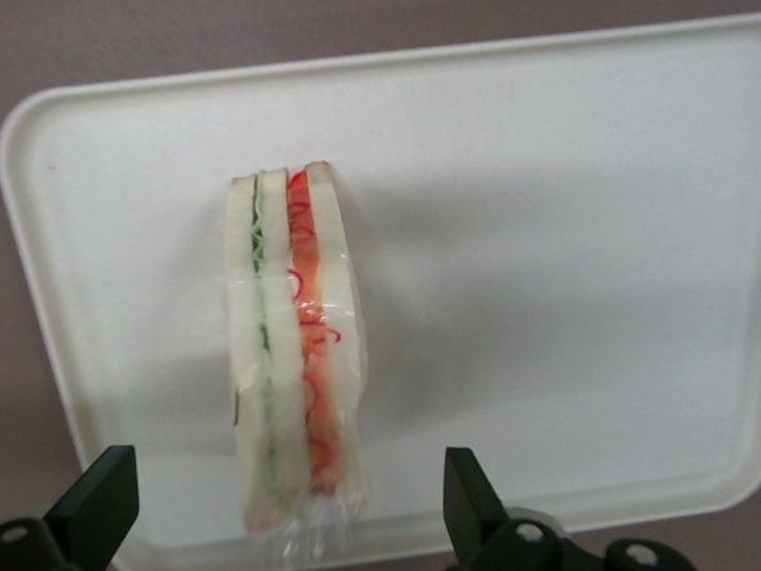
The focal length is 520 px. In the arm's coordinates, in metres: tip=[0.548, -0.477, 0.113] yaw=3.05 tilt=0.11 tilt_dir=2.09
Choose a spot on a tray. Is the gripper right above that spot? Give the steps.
Tray: at (546, 225)
Where the gripper would land: (294, 432)
Error right in the image: about 0.127 m
Error up in the image: about 0.054 m
Image right, in the arm's axes = (cos(yaw), sin(yaw)) = (cos(3.05), sin(3.05)) = (-0.996, 0.091)
Image up, in the arm's axes = (-sin(yaw), cos(yaw)) = (-0.091, -0.996)
Move = error right * image right + error up * image up = 0.127 * (-0.996, 0.091) + 0.054 * (-0.091, -0.996) = (-0.131, -0.042) m
Goal = tip + move = (0.548, -0.477) + (-0.131, -0.042) = (0.417, -0.519) m
Distance to move = sqrt((-0.131)^2 + (-0.042)^2) = 0.138 m
Lined up (within 0.02 m)? 0.138 >= 0.02, so no
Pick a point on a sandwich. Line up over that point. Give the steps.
Sandwich: at (296, 346)
Where the gripper would land: (294, 432)
Error right in the image: about 0.001 m
Error up in the image: about 0.024 m
Image right, in the arm's axes = (cos(yaw), sin(yaw)) = (cos(3.05), sin(3.05)) = (-0.996, 0.091)
Image up, in the arm's axes = (-sin(yaw), cos(yaw)) = (-0.091, -0.996)
Move = error right * image right + error up * image up = 0.001 * (-0.996, 0.091) + 0.024 * (-0.091, -0.996) = (-0.003, -0.024) m
Goal = tip + move = (0.548, -0.477) + (-0.003, -0.024) = (0.545, -0.501) m
Distance to move = sqrt((-0.003)^2 + (-0.024)^2) = 0.024 m
Lined up before the move (within 0.02 m)? 0.024 >= 0.02, so no
